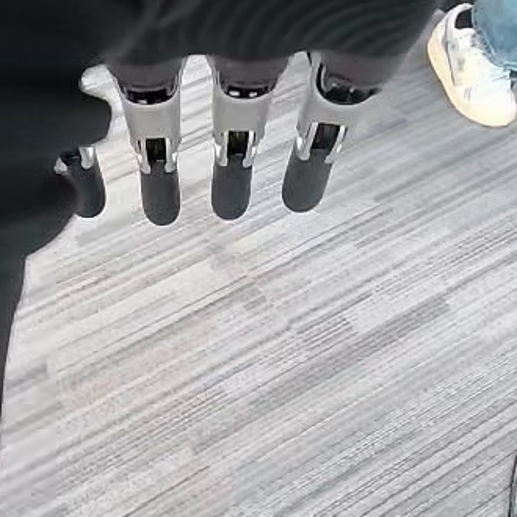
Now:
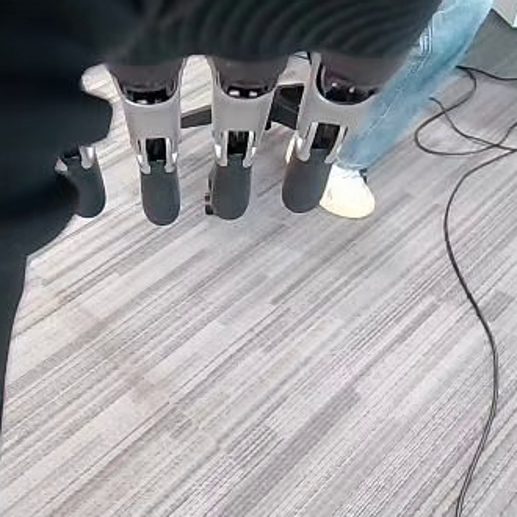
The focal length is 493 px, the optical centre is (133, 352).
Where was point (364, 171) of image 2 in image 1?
[514, 75]
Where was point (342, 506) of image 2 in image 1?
[405, 403]
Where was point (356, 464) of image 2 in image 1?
[431, 369]
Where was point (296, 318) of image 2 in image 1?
[401, 219]
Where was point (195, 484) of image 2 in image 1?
[260, 355]
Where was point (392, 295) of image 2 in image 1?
[511, 215]
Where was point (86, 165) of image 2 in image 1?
on the gripper
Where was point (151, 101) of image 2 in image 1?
on the gripper
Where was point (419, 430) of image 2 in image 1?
[505, 350]
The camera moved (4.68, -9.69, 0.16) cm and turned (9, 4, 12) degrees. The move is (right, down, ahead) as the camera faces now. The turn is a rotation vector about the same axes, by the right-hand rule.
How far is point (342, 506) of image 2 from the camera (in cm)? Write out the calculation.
Match in image 1: (405, 403)
Lens distortion: small
Without the rotation = (405, 403) rotated by (-9, -4, -12) degrees = (379, 425)
Disparity in y = 425 − 506 = -81 px
Pixels from centre = 425 − 352 = 73 px
Depth = (focal length × move down − pixels from centre × move ahead) / disparity = (493 × (-9.69) − 73 × 0.16) / (-81) = (-4777.17 − 11.68) / (-81) = -4788.85 / (-81) = 59.1 cm
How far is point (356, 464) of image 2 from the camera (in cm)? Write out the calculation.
Match in image 1: (431, 369)
Lens distortion: small
Without the rotation = (431, 369) rotated by (-9, -4, -12) degrees = (393, 387)
Disparity in y = 387 − 464 = -77 px
Pixels from centre = 387 − 352 = 35 px
Depth = (focal length × move down − pixels from centre × move ahead) / disparity = (493 × (-9.69) − 35 × 0.16) / (-77) = (-4777.17 − 5.6) / (-77) = -4782.77 / (-77) = 62.1 cm
